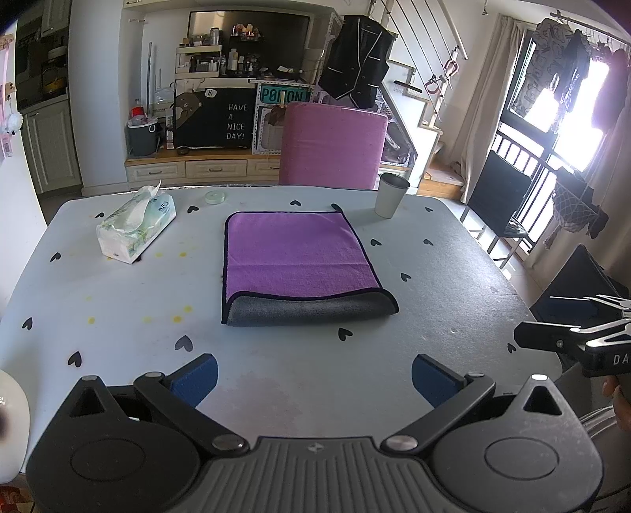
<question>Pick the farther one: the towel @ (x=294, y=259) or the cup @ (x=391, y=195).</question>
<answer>the cup</answer>
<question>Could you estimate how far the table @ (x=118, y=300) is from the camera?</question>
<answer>42.9 cm</answer>
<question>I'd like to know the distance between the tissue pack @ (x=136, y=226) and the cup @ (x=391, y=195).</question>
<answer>58.8 cm</answer>
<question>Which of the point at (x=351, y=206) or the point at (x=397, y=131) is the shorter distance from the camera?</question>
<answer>the point at (x=351, y=206)</answer>
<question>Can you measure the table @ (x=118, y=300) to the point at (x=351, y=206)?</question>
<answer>59.8 cm</answer>
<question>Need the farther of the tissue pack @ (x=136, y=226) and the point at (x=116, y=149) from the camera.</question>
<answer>the point at (x=116, y=149)</answer>
